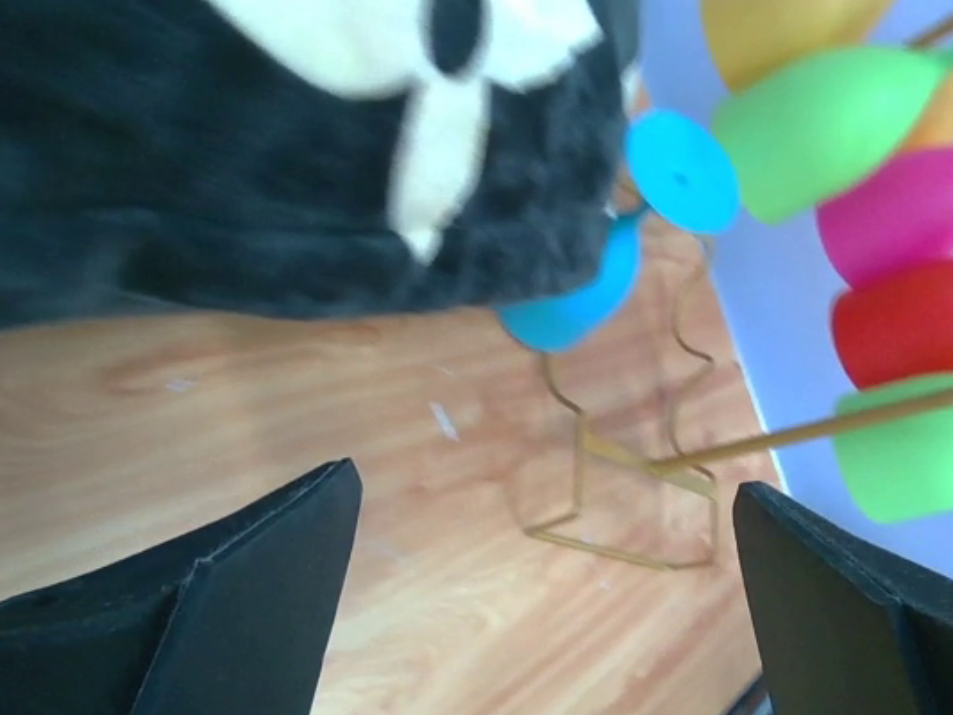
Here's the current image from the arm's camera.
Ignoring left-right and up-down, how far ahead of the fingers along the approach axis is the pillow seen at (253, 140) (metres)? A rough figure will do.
0.10

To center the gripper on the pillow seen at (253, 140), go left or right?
left

